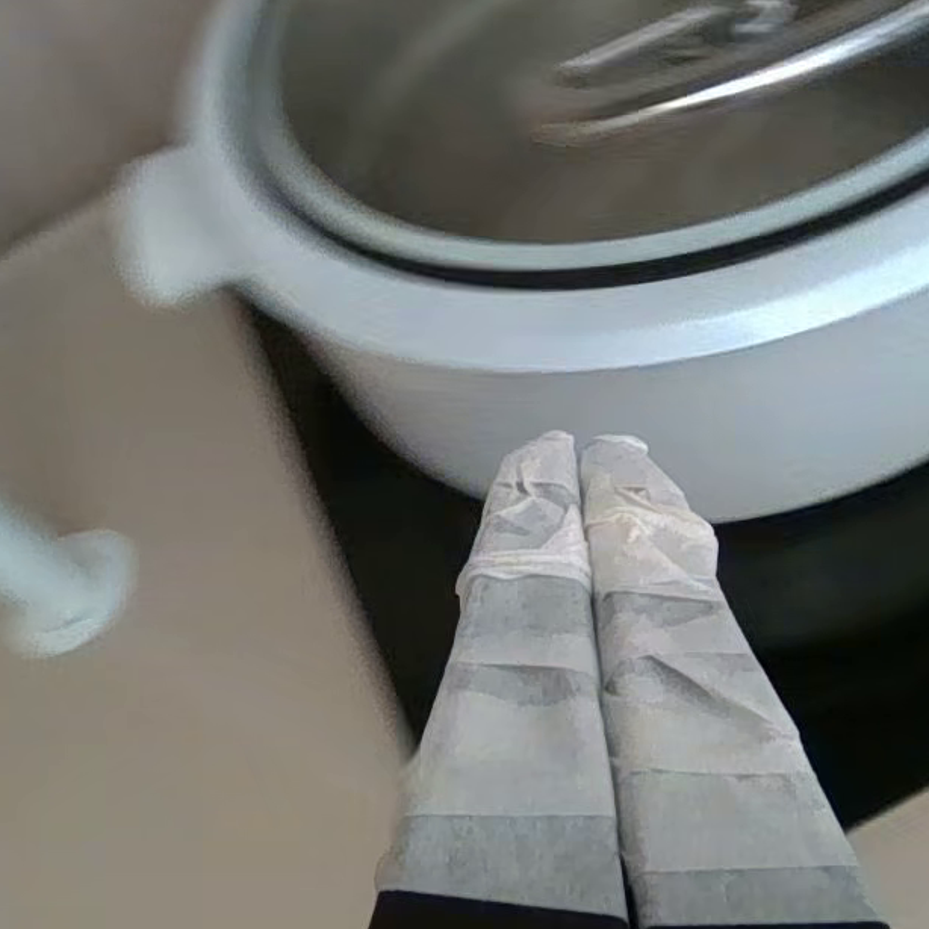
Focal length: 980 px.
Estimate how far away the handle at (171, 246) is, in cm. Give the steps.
Actual size ≈ 5.4 cm
Edges: (140, 159), (189, 297)
Apparent size = √((189 - 140)² + (297 - 159)²) = 146 px
Distance = focal length · actual size / apparent size = 980 · 5.4 / 146 = 36.2 cm
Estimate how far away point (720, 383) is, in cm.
26.3
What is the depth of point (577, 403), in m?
0.276
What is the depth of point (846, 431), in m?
0.289
